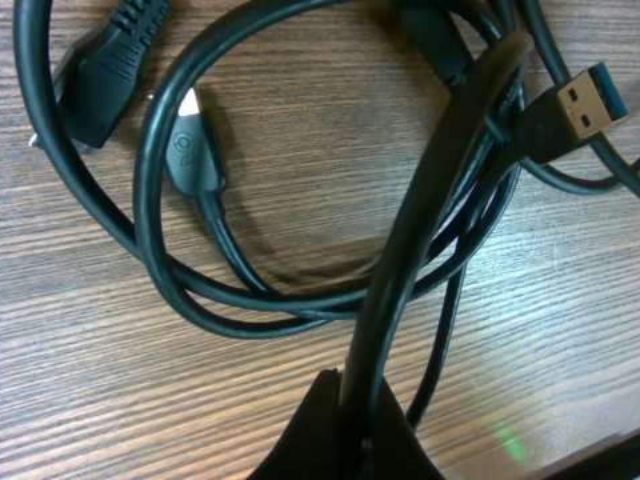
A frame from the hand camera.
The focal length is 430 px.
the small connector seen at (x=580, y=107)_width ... 1.4cm
